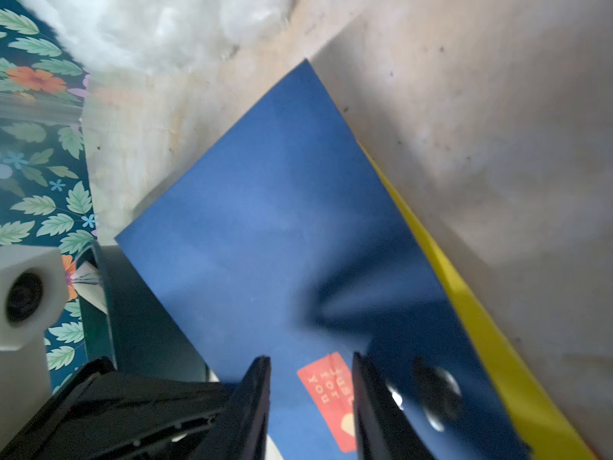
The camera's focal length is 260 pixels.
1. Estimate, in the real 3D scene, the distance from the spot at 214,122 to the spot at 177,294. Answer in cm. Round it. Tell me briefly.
The real-world distance between the spot at 214,122 and the spot at 177,294 is approximately 12 cm.
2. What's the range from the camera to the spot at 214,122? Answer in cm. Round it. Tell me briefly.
Seen from the camera, the spot at 214,122 lies at a depth of 18 cm.
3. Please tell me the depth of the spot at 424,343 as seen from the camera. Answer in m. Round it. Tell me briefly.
The distance between the lens and the spot at 424,343 is 0.09 m.
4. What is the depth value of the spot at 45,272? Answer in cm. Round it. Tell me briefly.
The camera is separated from the spot at 45,272 by 9 cm.
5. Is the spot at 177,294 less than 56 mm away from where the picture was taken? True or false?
False
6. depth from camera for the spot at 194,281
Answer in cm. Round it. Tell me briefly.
The distance between the lens and the spot at 194,281 is 12 cm.
